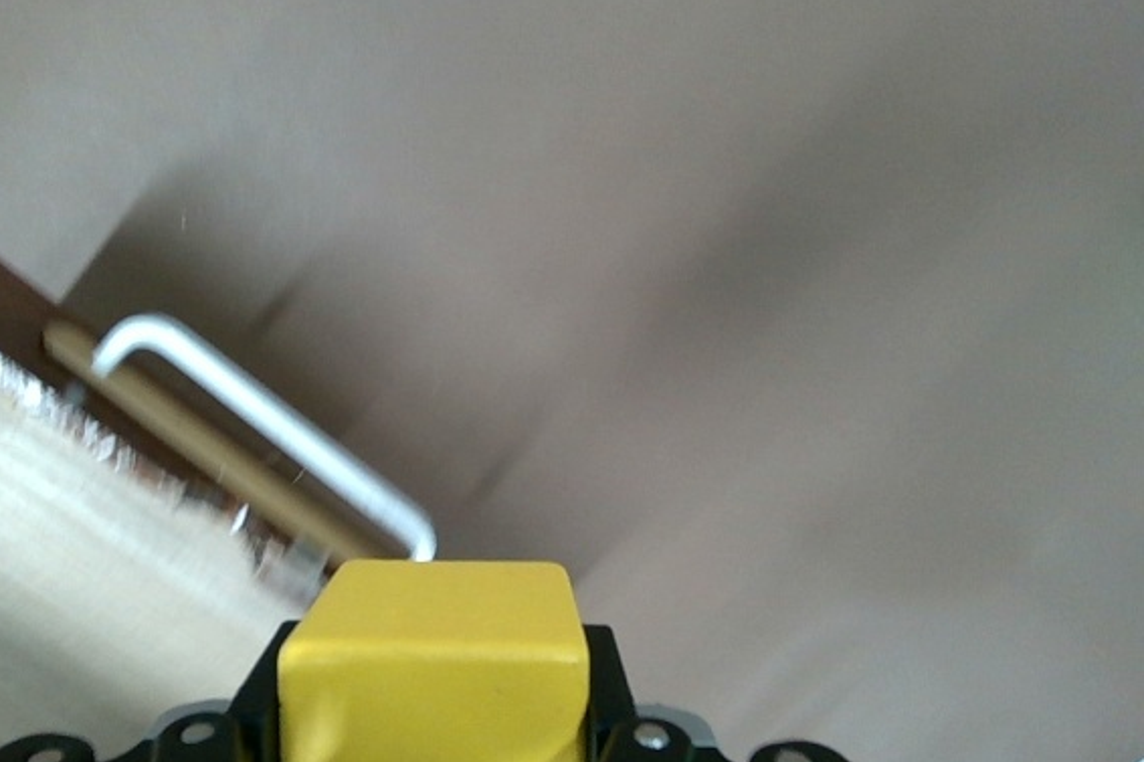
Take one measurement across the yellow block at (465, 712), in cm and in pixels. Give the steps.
Real size ≈ 4.9 cm
Edges: (283, 712), (585, 712)
Size in pixels = 585 - 283 = 302 px
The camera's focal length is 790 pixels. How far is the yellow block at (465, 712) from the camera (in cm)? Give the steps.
Depth = focal length × real size / size in pixels = 790 × 4.9 / 302 = 12.8 cm
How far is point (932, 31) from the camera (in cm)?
44.3
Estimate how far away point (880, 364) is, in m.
0.501
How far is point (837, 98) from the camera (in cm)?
45.1
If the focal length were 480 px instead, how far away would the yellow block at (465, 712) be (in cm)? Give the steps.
Depth = focal length × real size / size in pixels = 480 × 4.9 / 302 = 7.8 cm
